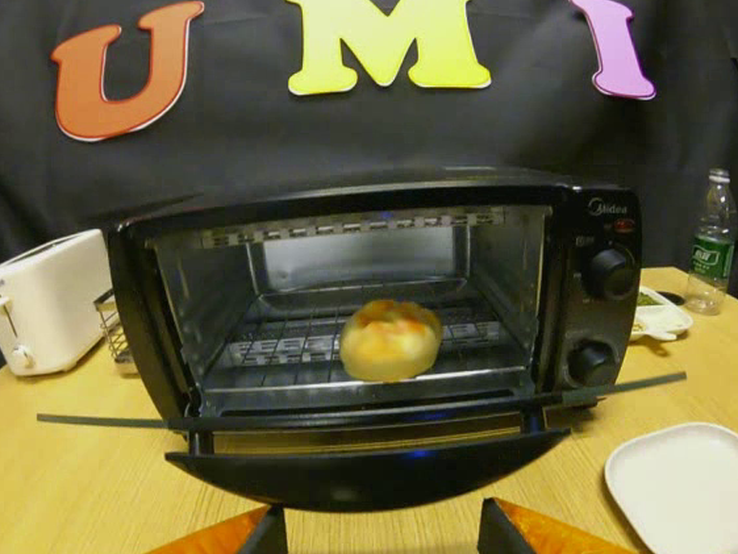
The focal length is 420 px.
Scanning the photo from right to left, which object comes up first: the round golden bun located at (390,337) or the white toaster located at (40,291)?
the round golden bun
Would the left arm have the shorter reach to the white toaster located at (40,291), if arms stood at the photo's left and right edges?
yes
